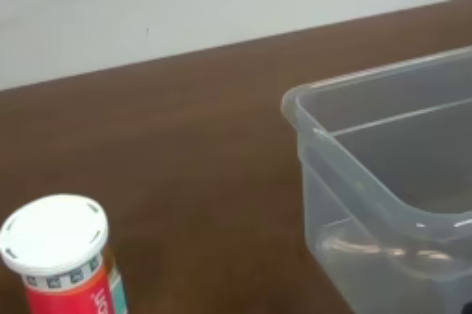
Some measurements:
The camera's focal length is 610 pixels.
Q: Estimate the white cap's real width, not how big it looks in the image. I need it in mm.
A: 32 mm
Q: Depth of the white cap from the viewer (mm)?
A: 183 mm
